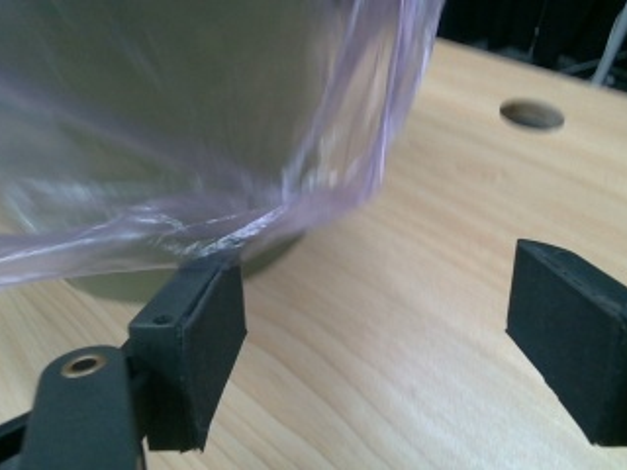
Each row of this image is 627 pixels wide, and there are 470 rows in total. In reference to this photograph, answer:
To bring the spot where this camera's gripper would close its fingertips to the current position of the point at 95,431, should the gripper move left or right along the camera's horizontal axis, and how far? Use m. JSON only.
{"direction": "left", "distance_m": 0.041}

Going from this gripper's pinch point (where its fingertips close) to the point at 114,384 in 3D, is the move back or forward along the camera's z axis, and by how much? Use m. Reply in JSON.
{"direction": "back", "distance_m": 0.052}

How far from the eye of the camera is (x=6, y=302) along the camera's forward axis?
0.220 meters

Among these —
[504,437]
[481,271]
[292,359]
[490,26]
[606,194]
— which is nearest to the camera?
[504,437]

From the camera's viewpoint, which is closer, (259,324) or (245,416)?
(245,416)

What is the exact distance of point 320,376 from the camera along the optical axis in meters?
0.182

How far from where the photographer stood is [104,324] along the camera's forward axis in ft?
0.679

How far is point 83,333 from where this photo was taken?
204 millimetres

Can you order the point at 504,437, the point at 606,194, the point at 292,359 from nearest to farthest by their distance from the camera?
the point at 504,437 → the point at 292,359 → the point at 606,194

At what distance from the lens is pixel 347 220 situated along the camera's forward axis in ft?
0.823

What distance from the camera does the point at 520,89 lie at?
0.360 metres

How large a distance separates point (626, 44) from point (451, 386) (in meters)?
2.011

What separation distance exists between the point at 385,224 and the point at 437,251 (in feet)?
0.115

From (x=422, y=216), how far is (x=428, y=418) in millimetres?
120

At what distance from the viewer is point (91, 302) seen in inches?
8.55

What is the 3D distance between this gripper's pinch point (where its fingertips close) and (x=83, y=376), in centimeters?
7.0

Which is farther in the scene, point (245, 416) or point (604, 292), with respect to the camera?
point (245, 416)

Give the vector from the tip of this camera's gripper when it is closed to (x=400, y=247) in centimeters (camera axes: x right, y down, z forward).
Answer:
(3.3, 0.1, 12.2)

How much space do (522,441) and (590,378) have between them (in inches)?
4.27

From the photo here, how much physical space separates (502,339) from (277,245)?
0.125 m

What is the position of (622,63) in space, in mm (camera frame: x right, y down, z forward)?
(1284, -714, 1687)

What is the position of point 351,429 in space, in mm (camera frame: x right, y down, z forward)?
(15, 76, 166)

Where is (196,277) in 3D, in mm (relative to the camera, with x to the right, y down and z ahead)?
(-23, 9, 87)

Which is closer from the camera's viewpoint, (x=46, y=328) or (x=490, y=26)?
(x=46, y=328)

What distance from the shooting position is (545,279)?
0.277 feet

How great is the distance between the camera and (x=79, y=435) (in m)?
0.051

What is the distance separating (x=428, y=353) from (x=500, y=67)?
319 mm
